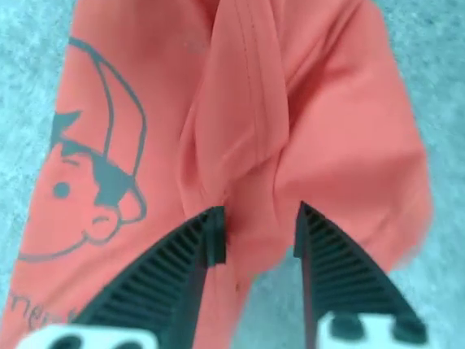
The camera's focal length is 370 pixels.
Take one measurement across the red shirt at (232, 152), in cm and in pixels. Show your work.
Actual size ≈ 20.4 cm
Edges: (49, 152), (425, 154)
Size in pixels = √((425 − 49)² + (154 − 152)²) = 376 px
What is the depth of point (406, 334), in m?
0.07
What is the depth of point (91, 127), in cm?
20.9
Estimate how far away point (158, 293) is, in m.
0.09
